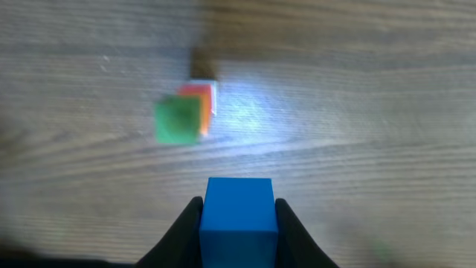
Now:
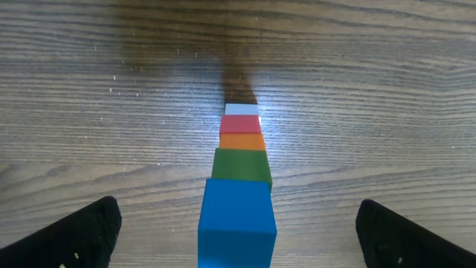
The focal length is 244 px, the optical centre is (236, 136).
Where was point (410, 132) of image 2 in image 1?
[346, 107]
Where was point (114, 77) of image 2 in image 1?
[105, 58]
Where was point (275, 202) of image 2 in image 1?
[238, 170]
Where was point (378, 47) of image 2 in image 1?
[309, 34]
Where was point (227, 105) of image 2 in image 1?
[193, 81]
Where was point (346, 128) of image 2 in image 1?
[292, 102]
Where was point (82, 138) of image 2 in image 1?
[80, 108]
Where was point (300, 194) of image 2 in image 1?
[258, 163]
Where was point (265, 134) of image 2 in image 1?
[224, 107]
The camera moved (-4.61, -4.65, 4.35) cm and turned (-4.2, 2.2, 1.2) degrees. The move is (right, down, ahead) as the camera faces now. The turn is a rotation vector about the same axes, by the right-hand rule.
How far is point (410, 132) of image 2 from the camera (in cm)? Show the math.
Match in image 1: (346, 107)
Lens distortion: small
With the camera's turn undone = (346, 107) rotated by (4.2, -2.2, -1.2) degrees = (335, 87)
Shift in x = 335 - 410 = -75 px
Pixels from centre = 335 - 236 = 99 px
Depth = (focal length × move right - pixels from centre × move ahead) / shift = (244 × (-4.61) - 99 × 4.35) / (-75) = (-1124.84 - 430.65) / (-75) = -1555.49 / (-75) = 20.7 cm
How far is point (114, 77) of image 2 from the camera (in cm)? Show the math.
Match in image 1: (105, 58)
Lens distortion: small
With the camera's turn undone = (105, 58) rotated by (4.2, -2.2, -1.2) degrees = (87, 39)
Shift in y = 39 - 77 = -38 px
Pixels from centre = 39 - 136 = -97 px
Depth = (focal length × move down - pixels from centre × move ahead) / shift = (244 × (-4.65) - (-97) × 4.35) / (-38) = (-1134.6 - (-421.95)) / (-38) = -712.65 / (-38) = 18.8 cm
